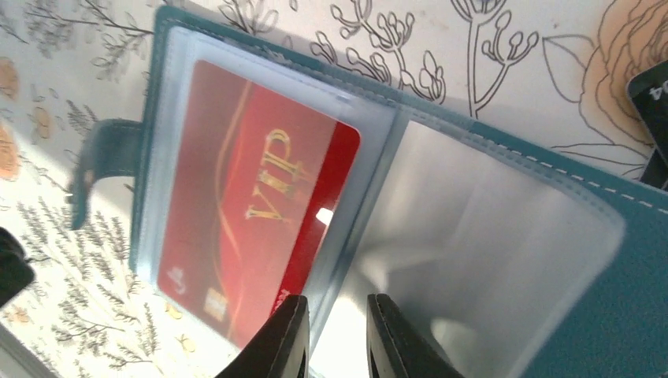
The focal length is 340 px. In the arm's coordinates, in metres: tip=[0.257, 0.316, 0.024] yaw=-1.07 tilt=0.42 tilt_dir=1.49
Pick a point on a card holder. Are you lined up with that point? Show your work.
Card holder: at (630, 315)
Going straight down, the gripper lands at: (353, 295)
Error right in the image ≈ 0.068 m
Error up in the image ≈ 0.007 m, after correcting for the viewing angle (in raw pixels, the point is below the landing spot)
Image right, in the arm's axes = (cos(yaw), sin(yaw)) = (cos(-1.07), sin(-1.07)) = (0.480, -0.877)
Image up, in the arm's axes = (-sin(yaw), cos(yaw)) = (0.877, 0.480)
Move = error right × image right + error up × image up = 0.068 × (0.480, -0.877) + 0.007 × (0.877, 0.480) = (0.039, -0.056) m
Target = tip + move = (0.257, 0.316) + (0.039, -0.056) = (0.296, 0.260) m
Length of the move = √(0.039² + (-0.056)²) = 0.068 m
Lined up (within 0.02 m)? 0.068 ≥ 0.02, so no
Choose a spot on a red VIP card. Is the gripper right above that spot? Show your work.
Red VIP card: at (244, 205)
Going straight down, the gripper lands at: (353, 295)
Error right in the image ≈ -0.030 m
Error up in the image ≈ 0.028 m
Image right, in the arm's axes = (cos(yaw), sin(yaw)) = (cos(-1.07), sin(-1.07)) = (0.480, -0.877)
Image up, in the arm's axes = (-sin(yaw), cos(yaw)) = (0.877, 0.480)
Move = error right × image right + error up × image up = -0.030 × (0.480, -0.877) + 0.028 × (0.877, 0.480) = (0.010, 0.040) m
Target = tip + move = (0.257, 0.316) + (0.010, 0.040) = (0.267, 0.356) m
Length of the move = √(0.010² + 0.040²) = 0.041 m
Lined up (within 0.02 m)? 0.041 ≥ 0.02, so no
